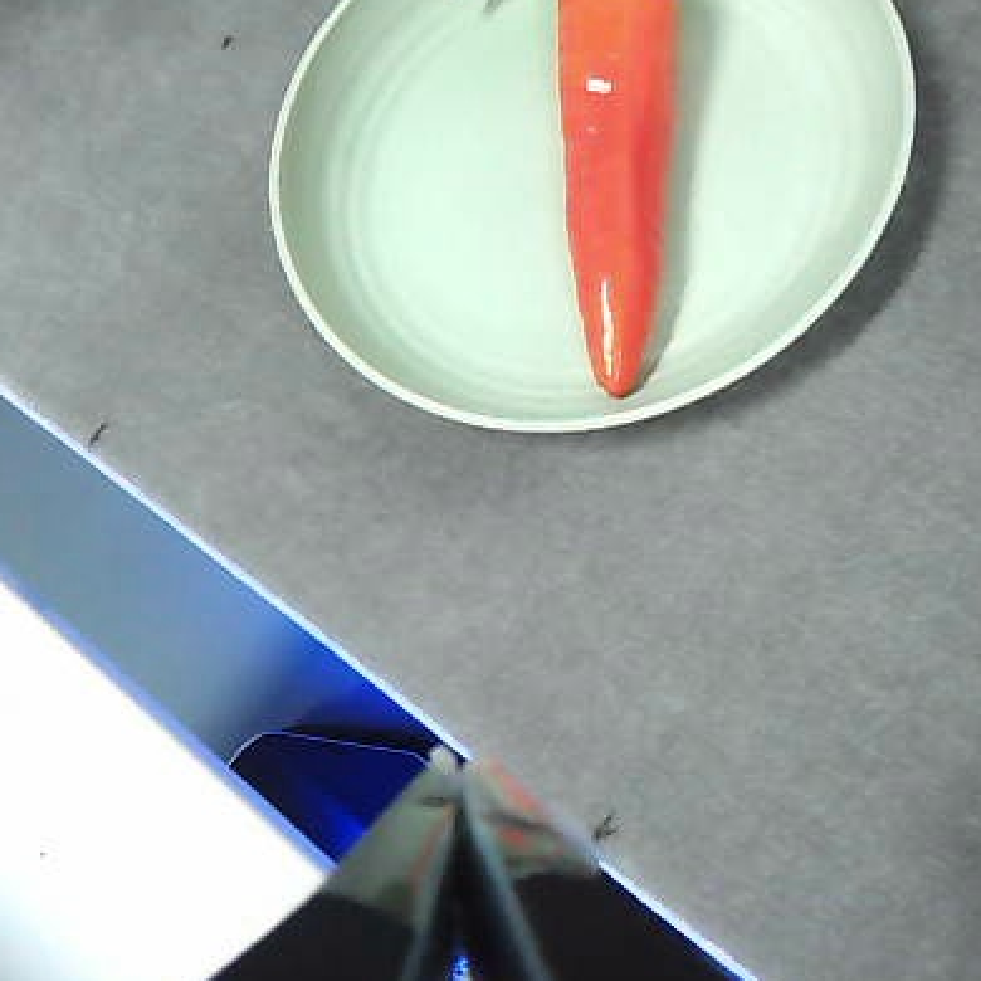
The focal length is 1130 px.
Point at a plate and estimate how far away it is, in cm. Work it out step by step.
Location: (418, 177)
Opposite edges: (270, 199), (894, 199)
Size in pixels = 894 − 270 = 624 px
Actual size ≈ 19.4 cm
Depth = focal length × actual size / size in pixels = 1130 × 19.4 / 624 = 35.1 cm
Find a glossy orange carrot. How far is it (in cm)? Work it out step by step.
Location: (620, 13)
Opposite edges: (567, 183), (667, 183)
Size in pixels = 667 − 567 = 100 px
Actual size ≈ 3.0 cm
Depth = focal length × actual size / size in pixels = 1130 × 3.0 / 100 = 33.9 cm
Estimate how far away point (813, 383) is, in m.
0.338
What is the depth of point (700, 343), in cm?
34.5
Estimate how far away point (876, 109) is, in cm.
33.6
